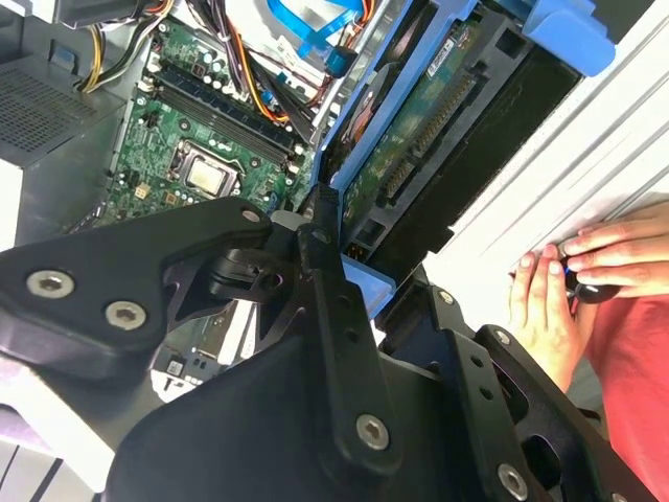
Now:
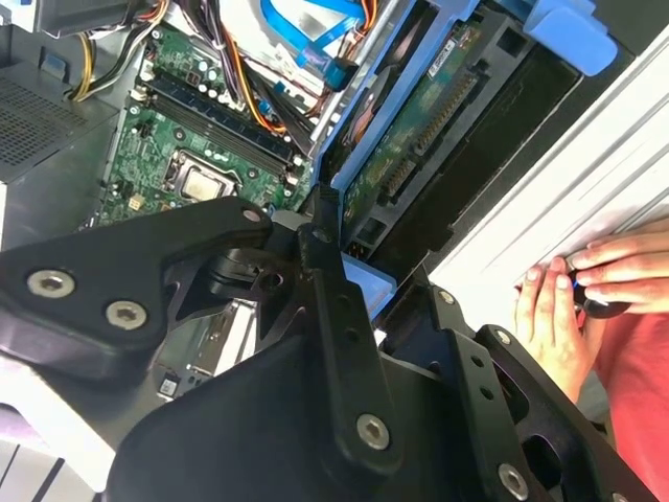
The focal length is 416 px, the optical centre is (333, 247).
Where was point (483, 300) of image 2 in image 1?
[478, 288]
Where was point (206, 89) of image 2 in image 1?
[210, 80]
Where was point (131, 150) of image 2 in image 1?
[137, 140]
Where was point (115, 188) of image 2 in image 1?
[122, 178]
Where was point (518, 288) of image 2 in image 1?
[512, 274]
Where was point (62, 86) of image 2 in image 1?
[71, 78]
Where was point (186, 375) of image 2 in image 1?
[192, 357]
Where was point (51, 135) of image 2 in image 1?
[63, 124]
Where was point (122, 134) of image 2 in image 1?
[129, 124]
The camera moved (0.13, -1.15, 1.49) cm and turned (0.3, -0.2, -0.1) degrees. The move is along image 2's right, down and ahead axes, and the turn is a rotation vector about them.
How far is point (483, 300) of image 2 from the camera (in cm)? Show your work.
In image 1: (478, 288)
Lens distortion: small
Corrected for the turn = (478, 288) rotated by (-0.3, 0.2, 0.1) degrees = (480, 291)
Shift in y = 291 - 300 = -9 px, too small to triangulate
Depth by eye: about 50.2 cm
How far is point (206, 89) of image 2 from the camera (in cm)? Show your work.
In image 1: (210, 80)
Lens distortion: small
Corrected for the turn = (210, 80) rotated by (-0.3, 0.2, 0.1) degrees = (212, 82)
Shift in y = 82 - 89 = -7 px, too small to triangulate
Depth by eye: about 35.9 cm
